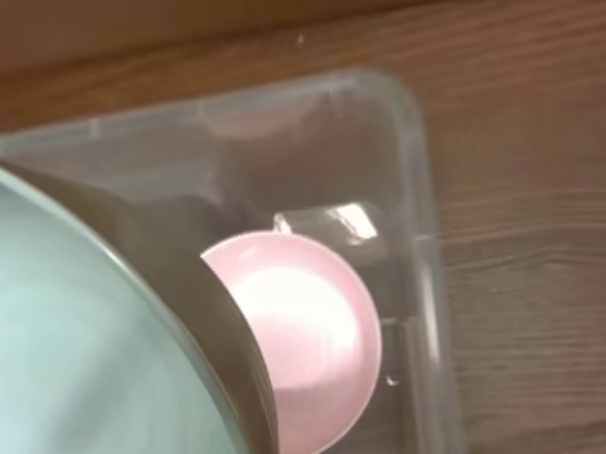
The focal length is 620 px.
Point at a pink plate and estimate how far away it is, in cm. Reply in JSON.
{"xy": [300, 290], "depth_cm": 34.2}
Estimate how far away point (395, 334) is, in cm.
36.0
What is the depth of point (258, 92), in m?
0.262
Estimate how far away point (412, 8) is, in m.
0.394
